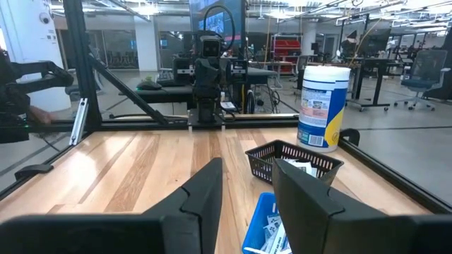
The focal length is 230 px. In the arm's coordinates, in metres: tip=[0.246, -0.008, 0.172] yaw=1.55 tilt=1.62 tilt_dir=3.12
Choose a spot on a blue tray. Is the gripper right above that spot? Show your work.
Blue tray: pixel (255, 238)
Going straight down, the gripper lands: below the picture
Error right in the picture ≈ 0.024 m
Error up in the picture ≈ 0.110 m
Picture right, in the arm's axes = (cos(yaw), sin(yaw)) = (cos(1.55), sin(1.55)) = (0.021, 1.000)
Picture up, in the arm's axes = (-sin(yaw), cos(yaw)) = (-1.000, 0.021)
Move = error right × picture right + error up × picture up = 0.024 × (0.021, 1.000) + 0.110 × (-1.000, 0.021) = (-0.109, 0.026) m
New position = tip + move = (0.246, -0.008) + (-0.109, 0.026) = (0.137, 0.018) m
Length of the move = √((-0.109)² + 0.026²) = 0.112 m
Lined up (within 0.02 m)? 0.112 ≥ 0.02, so no
